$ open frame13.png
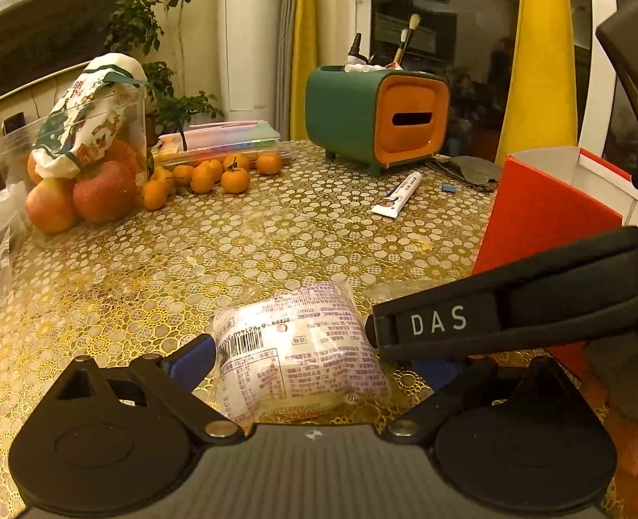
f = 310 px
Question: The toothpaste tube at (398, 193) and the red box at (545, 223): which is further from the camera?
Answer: the toothpaste tube

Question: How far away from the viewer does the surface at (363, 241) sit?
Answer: 28.4 cm

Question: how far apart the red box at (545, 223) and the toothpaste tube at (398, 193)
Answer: 20.4 cm

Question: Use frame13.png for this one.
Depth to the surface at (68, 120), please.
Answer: 24.7 cm

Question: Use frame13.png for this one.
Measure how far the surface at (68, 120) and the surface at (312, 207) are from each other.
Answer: 31.7 cm

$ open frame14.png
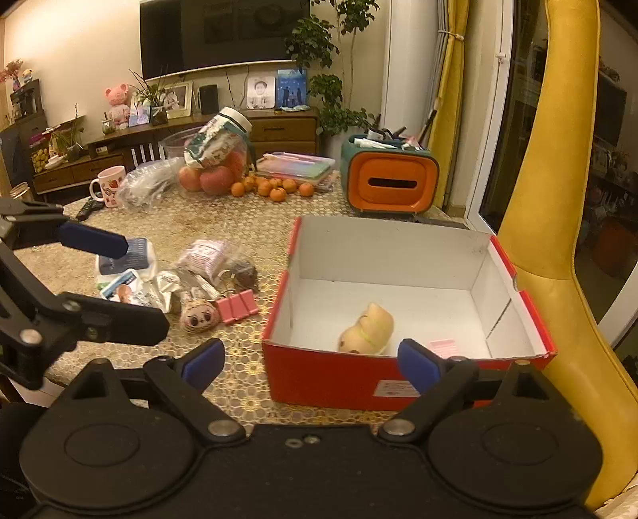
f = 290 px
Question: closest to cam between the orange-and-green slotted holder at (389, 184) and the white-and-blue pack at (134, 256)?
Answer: the white-and-blue pack

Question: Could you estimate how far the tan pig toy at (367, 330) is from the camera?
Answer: 32.1 cm

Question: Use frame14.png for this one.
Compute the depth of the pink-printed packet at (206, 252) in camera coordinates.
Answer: 43.7 cm

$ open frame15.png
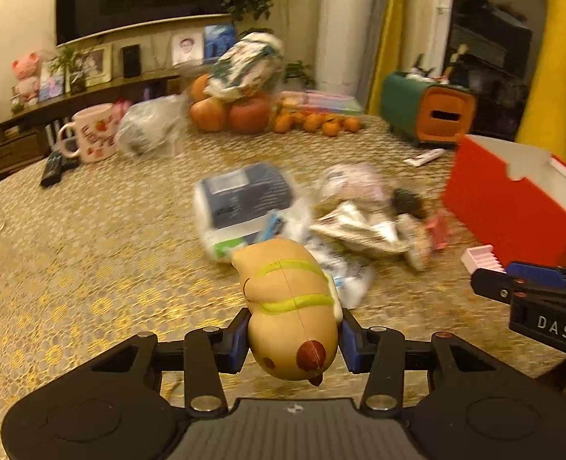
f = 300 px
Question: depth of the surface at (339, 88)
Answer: 166.2 cm

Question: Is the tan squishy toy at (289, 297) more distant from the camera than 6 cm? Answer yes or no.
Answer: yes

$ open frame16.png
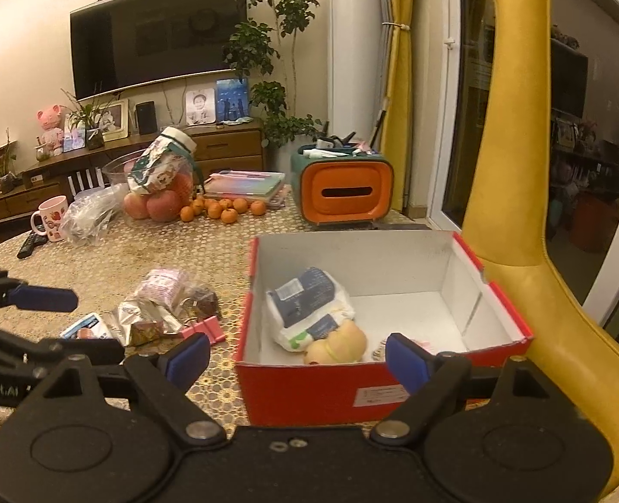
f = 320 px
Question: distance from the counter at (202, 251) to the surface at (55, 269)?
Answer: 35.0 cm

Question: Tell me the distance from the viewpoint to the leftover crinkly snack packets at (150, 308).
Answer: 40.6 cm

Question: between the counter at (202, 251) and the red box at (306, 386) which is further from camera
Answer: the counter

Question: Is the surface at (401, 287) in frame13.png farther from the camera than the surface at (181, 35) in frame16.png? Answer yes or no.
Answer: no

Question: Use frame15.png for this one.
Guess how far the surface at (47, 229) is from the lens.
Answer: 32.1 cm

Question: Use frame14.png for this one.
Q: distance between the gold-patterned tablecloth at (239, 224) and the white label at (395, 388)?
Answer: 45.3 cm

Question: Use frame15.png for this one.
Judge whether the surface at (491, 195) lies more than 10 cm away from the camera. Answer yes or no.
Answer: yes

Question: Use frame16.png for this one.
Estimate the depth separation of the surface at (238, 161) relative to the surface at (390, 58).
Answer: 38.2 cm

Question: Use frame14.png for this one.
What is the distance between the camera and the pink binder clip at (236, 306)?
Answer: 38.7 cm

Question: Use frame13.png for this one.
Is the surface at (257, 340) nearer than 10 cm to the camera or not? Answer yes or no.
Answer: no

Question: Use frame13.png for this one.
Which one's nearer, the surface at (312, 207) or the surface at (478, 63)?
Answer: the surface at (312, 207)

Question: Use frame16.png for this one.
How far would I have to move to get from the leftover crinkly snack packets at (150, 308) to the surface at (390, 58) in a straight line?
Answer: 159.1 cm

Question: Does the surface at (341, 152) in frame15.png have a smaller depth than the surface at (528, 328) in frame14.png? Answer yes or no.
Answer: no

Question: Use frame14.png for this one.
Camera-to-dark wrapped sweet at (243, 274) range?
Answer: 41.4 cm

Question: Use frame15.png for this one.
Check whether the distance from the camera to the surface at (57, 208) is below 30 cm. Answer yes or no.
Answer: no

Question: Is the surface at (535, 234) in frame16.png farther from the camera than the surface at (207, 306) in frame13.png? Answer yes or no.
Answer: yes

